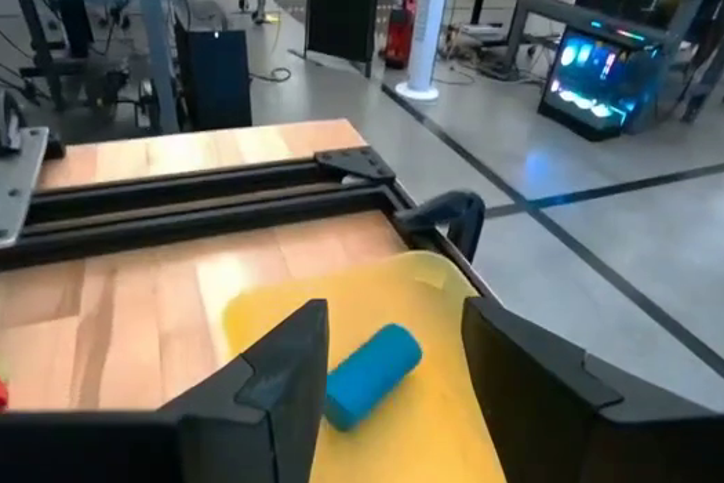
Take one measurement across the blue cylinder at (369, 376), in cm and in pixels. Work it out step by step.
Real size ≈ 3.0 cm
Edge pixels: (350, 354), (387, 397)
Size in pixels = sqrt((387 - 350)^2 + (397 - 354)^2) = 57 px
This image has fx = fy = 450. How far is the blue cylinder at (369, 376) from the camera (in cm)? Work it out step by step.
Depth = focal length * real size / size in pixels = 450 * 3.0 / 57 = 23.7 cm
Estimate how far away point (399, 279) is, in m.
0.27
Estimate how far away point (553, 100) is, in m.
2.78
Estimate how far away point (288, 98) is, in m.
2.81
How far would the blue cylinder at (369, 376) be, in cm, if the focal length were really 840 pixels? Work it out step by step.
Depth = focal length * real size / size in pixels = 840 * 3.0 / 57 = 44.2 cm
